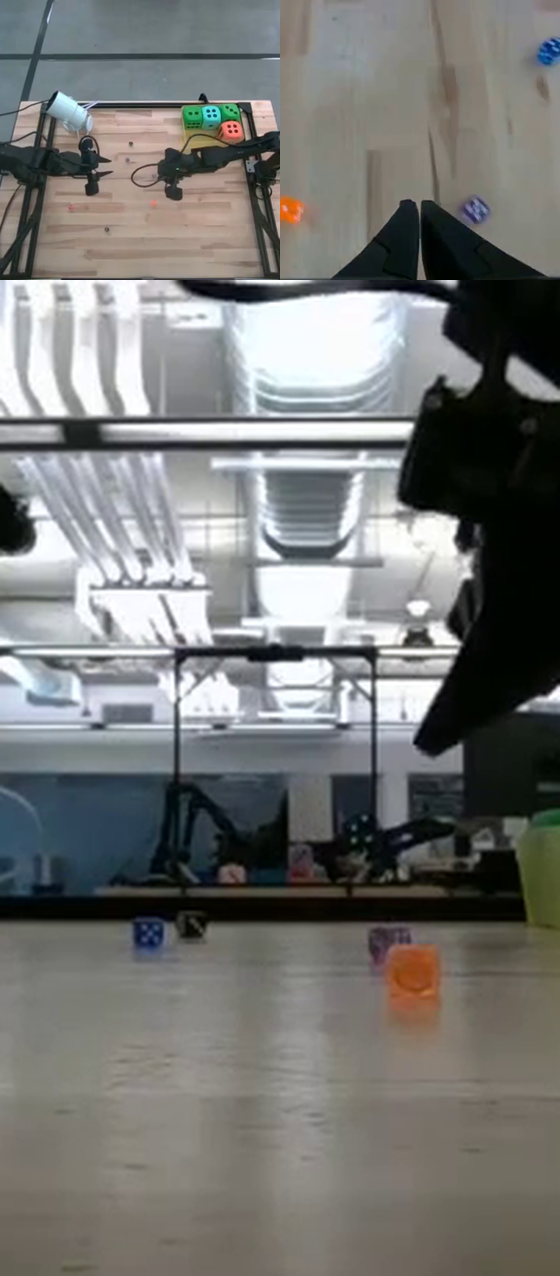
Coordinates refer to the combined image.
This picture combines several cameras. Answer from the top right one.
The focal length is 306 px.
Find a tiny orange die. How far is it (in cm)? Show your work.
Location: (287, 210)
Edges: (284, 221), (292, 198)
Size in pixels = √((292 − 284)² + (221 − 198)²) = 24 px
Physical size ≈ 1.4 cm
Distance from the camera = focal length × physical size ÷ size in pixels = 306 × 1.4 ÷ 24 = 17.8 cm
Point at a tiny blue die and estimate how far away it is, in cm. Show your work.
Location: (553, 49)
Edges: (543, 42), (559, 60)
Size in pixels = √((559 − 543)² + (60 − 42)²) = 24 px
Physical size ≈ 1.7 cm
Distance from the camera = focal length × physical size ÷ size in pixels = 306 × 1.7 ÷ 24 = 21.7 cm
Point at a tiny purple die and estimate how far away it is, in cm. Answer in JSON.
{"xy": [475, 209], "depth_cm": 19.1}
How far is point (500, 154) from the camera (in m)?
0.20
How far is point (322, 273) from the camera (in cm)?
18.3
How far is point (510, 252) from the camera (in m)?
0.18
